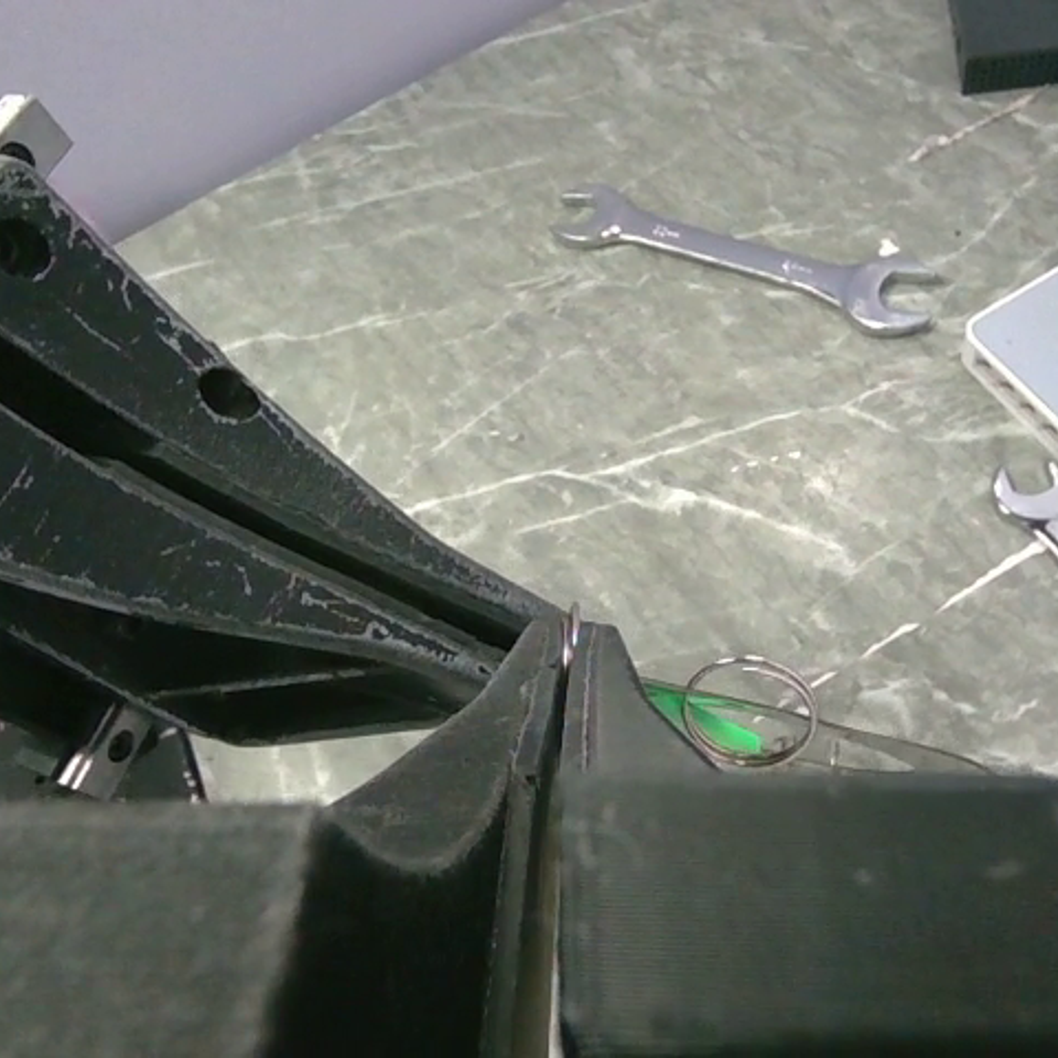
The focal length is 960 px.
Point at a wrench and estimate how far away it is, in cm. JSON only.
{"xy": [847, 285], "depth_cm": 49.8}
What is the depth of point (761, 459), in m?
0.467
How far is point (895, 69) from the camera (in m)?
0.573
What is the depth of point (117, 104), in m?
0.601
